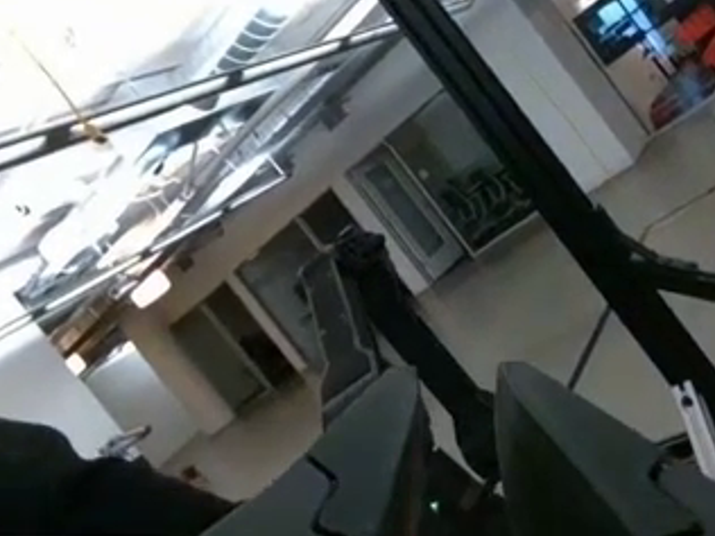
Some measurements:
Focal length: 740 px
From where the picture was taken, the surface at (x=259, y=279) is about 5.42 m away.
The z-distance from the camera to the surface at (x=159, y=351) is 5.29 m.
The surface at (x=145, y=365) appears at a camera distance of 5.22 m.
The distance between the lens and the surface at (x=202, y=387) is 5.25 m.
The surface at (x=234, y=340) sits 5.28 m from the camera.
